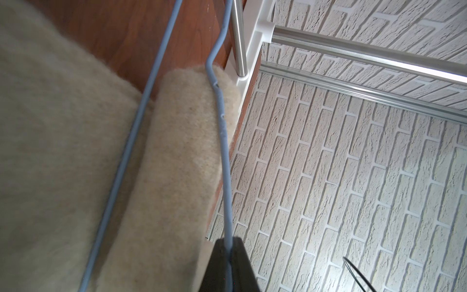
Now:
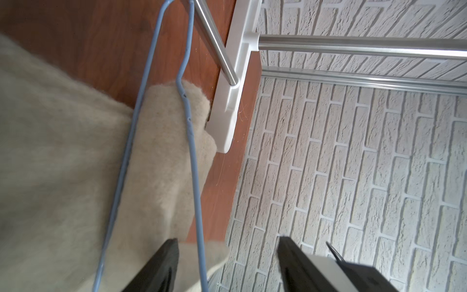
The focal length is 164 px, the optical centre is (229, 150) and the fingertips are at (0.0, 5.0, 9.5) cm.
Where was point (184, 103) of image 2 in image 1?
[216, 95]
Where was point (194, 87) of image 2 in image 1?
[229, 79]
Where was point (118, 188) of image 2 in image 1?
[113, 192]
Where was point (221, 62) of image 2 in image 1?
[237, 49]
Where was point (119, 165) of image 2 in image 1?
[116, 163]
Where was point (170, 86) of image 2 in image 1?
[202, 73]
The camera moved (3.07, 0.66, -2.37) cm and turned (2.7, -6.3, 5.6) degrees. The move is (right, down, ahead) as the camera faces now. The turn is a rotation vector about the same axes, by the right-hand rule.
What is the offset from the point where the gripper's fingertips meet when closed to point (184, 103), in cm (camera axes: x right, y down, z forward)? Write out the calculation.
Same point in image 1: (216, 95)
Lens distortion: small
Without the rotation = (216, 95) rotated by (-2.7, 6.3, -5.6) degrees = (229, 104)
Disparity in x = 229 - 184 = 45 px
Pixels from centre = 229 - 229 = 0 px
Depth = (focal length · move right - pixels from centre · move ahead) / disparity = (164 · 3.07 - 0 · (-2.37)) / 45 = (503.48 - 0) / 45 = 503.48 / 45 = 11.2 cm
Right of the camera ≈ -3.1 cm
Down from the camera ≈ -3.0 cm
From the fingertips = (right, down, depth) - fingertips = (-3.1, -3.0, 11.2) - (0.0, 5.0, 9.5) = (-3.1, -8.0, 1.7) cm
Between the fingers? no
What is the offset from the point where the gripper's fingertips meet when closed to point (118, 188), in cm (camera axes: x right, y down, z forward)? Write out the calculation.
Same point in image 1: (113, 192)
Lens distortion: small
Without the rotation = (113, 192) rotated by (-2.7, 6.3, -5.6) degrees = (141, 207)
Disparity in x = 141 - 118 = 23 px
Pixels from centre = 141 - 229 = -88 px
Depth = (focal length · move right - pixels from centre · move ahead) / disparity = (164 · 3.07 - (-88) · (-2.37)) / 23 = (503.48 - 208.56) / 23 = 294.92 / 23 = 12.8 cm
Right of the camera ≈ -8.7 cm
Down from the camera ≈ 2.8 cm
From the fingertips = (right, down, depth) - fingertips = (-8.7, 2.8, 12.8) - (0.0, 5.0, 9.5) = (-8.7, -2.2, 3.3) cm
Between the fingers? no
